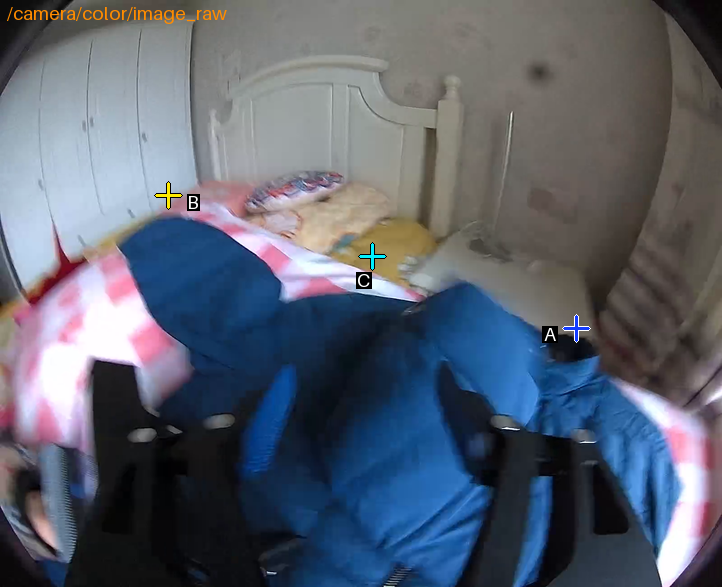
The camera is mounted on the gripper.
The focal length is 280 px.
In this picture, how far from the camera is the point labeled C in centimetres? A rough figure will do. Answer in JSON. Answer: {"estimate_cm": 79}
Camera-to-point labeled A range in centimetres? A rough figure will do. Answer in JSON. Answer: {"estimate_cm": 52}
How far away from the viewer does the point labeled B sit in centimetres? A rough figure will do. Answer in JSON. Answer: {"estimate_cm": 160}
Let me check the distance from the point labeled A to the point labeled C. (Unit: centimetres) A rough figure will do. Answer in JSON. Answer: {"estimate_cm": 59}
